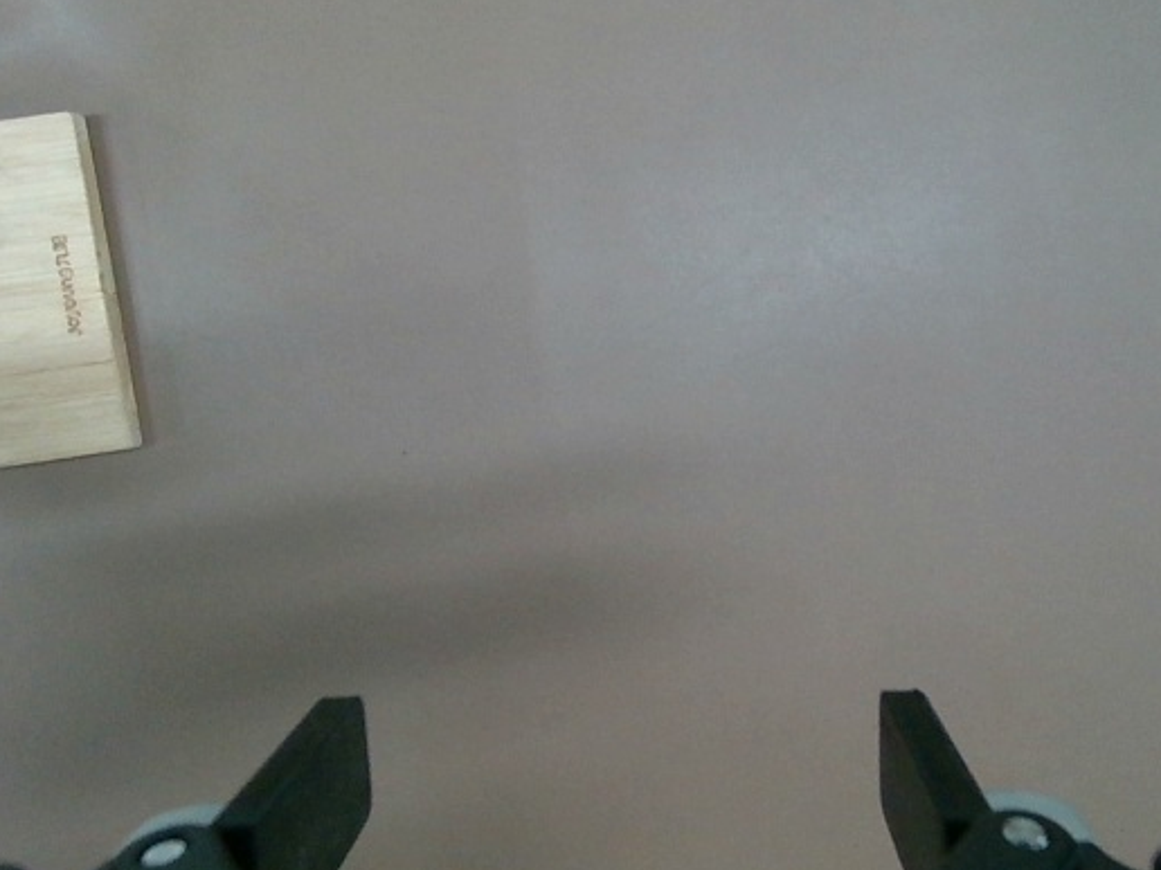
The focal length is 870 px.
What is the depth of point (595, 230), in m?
0.614
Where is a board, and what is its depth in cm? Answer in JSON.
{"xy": [46, 387], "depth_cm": 60.6}
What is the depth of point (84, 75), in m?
0.605
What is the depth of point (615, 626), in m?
0.630
